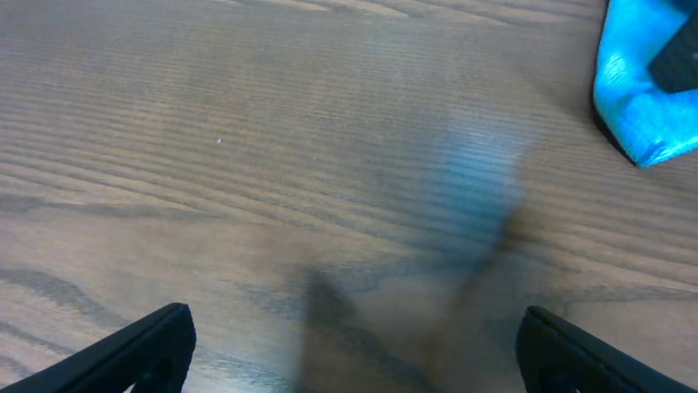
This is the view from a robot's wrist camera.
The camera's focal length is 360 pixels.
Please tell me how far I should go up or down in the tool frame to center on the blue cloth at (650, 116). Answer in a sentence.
That's 2.8 cm up, gripper frame.

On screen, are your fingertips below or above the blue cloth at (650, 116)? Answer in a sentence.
In the image, the fingertips are below the blue cloth at (650, 116).

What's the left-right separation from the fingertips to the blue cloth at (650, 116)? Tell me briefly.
16.3 cm right, more or less.

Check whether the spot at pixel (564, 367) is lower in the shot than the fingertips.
Yes.

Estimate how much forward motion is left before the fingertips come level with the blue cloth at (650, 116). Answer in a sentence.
I'd say 12.0 cm.

